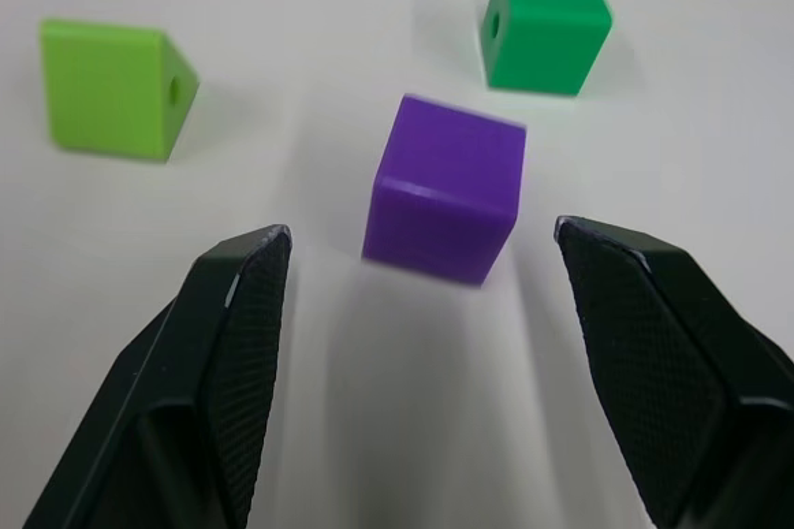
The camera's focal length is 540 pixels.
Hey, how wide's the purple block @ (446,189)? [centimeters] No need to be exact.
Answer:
Something like 3 cm.
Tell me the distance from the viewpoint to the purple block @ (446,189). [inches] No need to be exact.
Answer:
The depth is 4 in.
